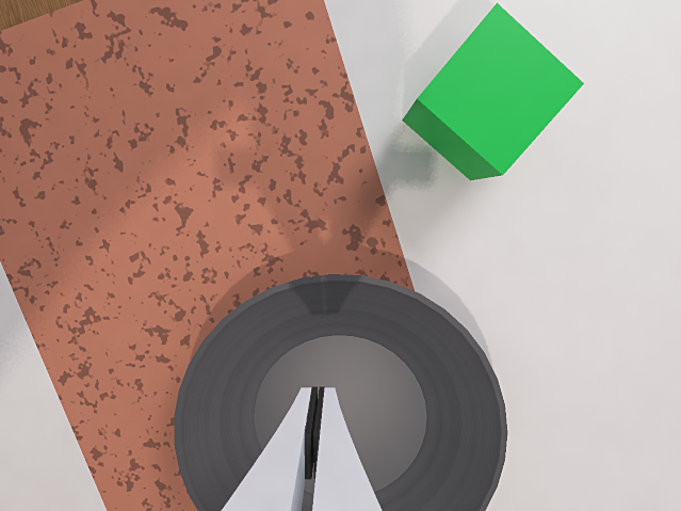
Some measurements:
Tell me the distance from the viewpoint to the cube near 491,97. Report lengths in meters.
0.171
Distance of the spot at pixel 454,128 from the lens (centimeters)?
17.3
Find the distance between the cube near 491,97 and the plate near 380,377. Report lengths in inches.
5.8
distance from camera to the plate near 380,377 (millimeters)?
231
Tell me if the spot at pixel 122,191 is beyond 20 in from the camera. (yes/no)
no
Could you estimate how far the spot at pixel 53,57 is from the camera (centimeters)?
21.6
